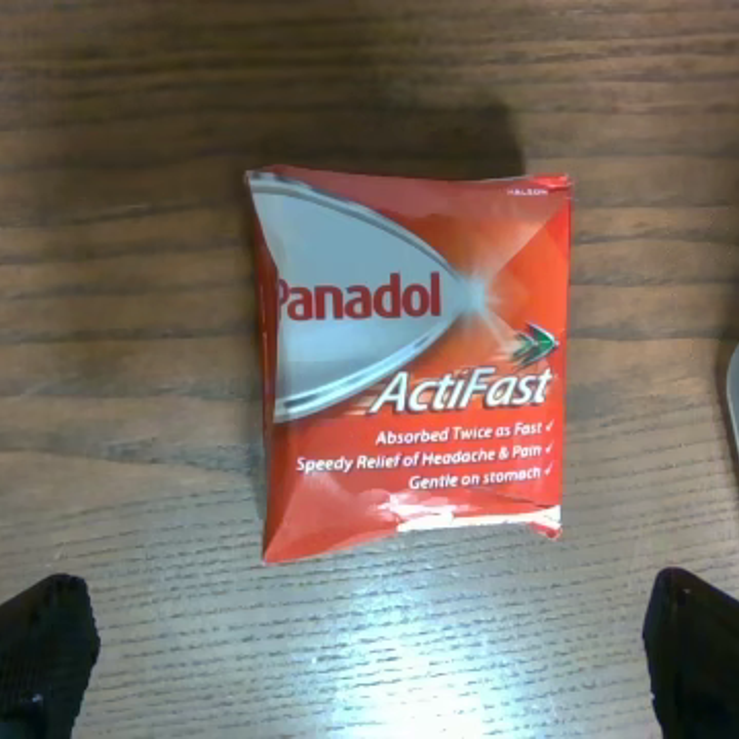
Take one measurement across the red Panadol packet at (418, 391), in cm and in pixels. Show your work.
Real span ≈ 7.4 cm
Opposite edges: (409, 179), (424, 528)
Span in the image = sqrt((424 - 409)^2 + (528 - 179)^2) = 349 px
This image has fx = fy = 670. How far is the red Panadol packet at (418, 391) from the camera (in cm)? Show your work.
Distance from the camera = focal length * real span / span in the image = 670 * 7.4 / 349 = 14.2 cm
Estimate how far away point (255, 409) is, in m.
0.17
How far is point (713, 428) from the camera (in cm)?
18.7
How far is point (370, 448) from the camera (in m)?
0.14
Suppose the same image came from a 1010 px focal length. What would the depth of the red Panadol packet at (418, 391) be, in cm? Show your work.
Distance from the camera = focal length * real span / span in the image = 1010 * 7.4 / 349 = 21.4 cm
